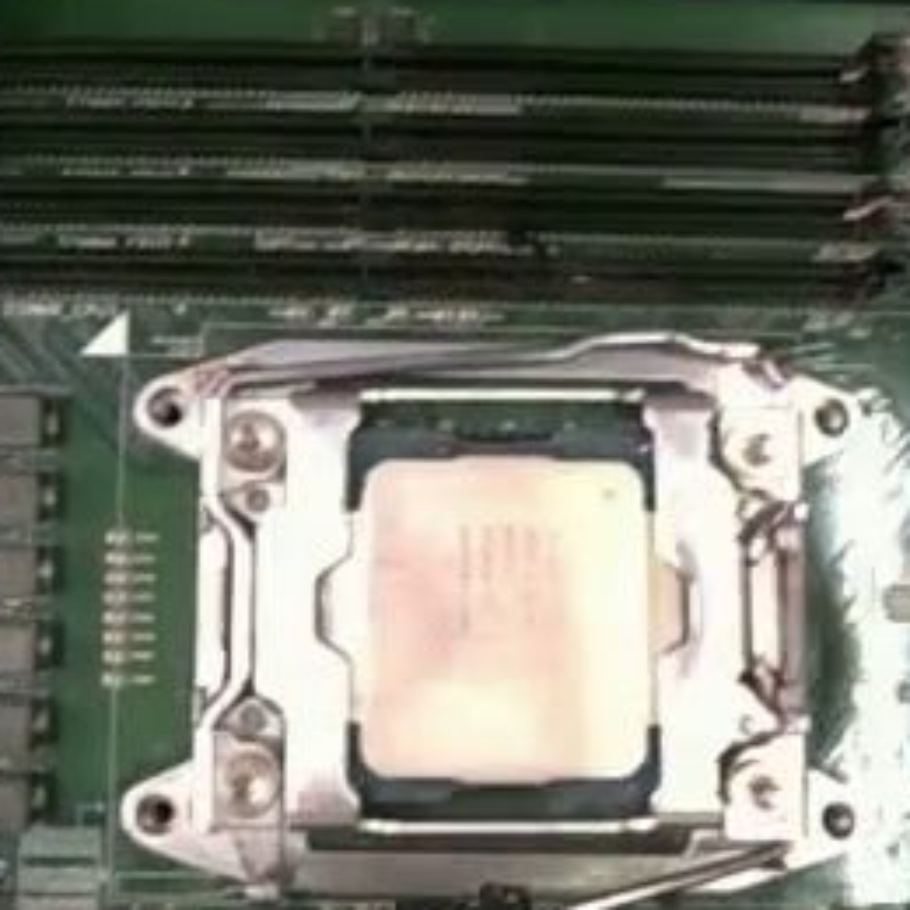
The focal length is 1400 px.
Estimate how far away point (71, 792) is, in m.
0.190
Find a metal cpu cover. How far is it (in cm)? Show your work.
Position in the image: (502, 635)
Opposite edges: (197, 616), (799, 616)
Span in pixels = 799 - 197 = 602 px
Real span ≈ 8.2 cm
Distance = focal length × real span / span in pixels = 1400 × 8.2 / 602 = 19.1 cm
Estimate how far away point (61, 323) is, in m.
0.197
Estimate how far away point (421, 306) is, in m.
0.198
